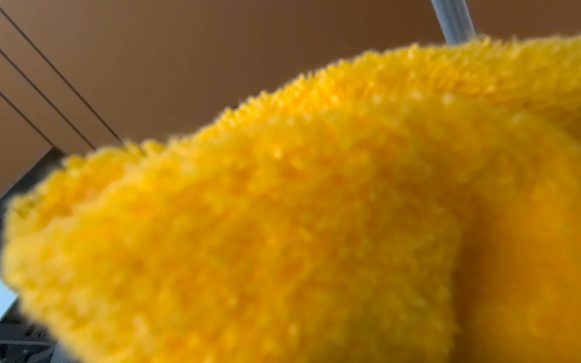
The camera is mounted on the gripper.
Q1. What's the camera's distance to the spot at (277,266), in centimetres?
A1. ~4.9 centimetres.

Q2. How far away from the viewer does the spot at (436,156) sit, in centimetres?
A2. ~5.2 centimetres.

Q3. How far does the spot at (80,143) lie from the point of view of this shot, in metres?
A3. ~0.656 metres.

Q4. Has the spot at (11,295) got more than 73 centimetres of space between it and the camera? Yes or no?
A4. No.

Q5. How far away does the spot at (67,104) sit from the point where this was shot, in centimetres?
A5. ~63.3 centimetres.

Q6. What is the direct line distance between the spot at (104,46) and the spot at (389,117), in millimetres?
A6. ~656 millimetres.

